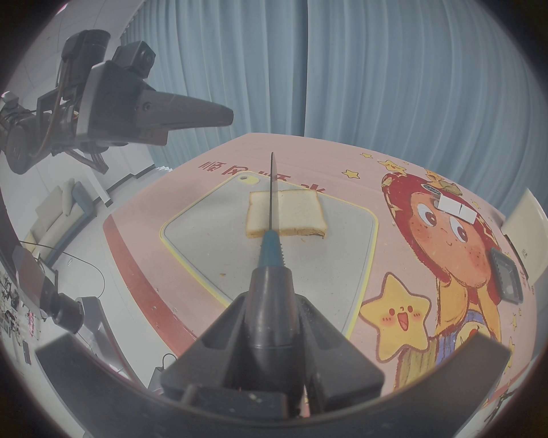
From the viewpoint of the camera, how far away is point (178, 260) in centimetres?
15.3

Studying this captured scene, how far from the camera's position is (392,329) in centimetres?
8.9

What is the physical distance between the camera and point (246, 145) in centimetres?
42.9

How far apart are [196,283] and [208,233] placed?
65 mm

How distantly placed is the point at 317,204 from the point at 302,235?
50 mm

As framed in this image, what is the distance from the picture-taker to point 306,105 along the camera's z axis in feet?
2.397

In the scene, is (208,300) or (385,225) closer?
(208,300)

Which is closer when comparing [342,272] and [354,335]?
[354,335]

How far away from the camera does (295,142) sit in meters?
0.431

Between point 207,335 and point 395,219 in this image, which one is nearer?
point 207,335

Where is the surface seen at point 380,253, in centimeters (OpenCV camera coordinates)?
(12.3, 4.0, 14.7)

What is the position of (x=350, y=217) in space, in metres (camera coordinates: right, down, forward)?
(0.103, -0.002, 0.186)

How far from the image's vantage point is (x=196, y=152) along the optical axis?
1599mm

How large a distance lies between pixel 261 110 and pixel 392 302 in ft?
3.993

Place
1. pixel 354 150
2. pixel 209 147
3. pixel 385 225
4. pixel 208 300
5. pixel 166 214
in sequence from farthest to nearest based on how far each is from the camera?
pixel 209 147 → pixel 354 150 → pixel 166 214 → pixel 385 225 → pixel 208 300

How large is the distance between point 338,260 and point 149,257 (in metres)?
0.230

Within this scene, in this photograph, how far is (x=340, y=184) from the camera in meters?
0.251

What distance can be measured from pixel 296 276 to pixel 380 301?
87 mm

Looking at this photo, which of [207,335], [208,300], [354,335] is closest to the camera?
[207,335]

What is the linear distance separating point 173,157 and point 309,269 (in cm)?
254.4

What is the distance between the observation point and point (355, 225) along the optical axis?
17.6 centimetres

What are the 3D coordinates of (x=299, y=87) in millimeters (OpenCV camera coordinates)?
(153, -796, 702)

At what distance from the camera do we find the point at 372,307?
10.8 centimetres
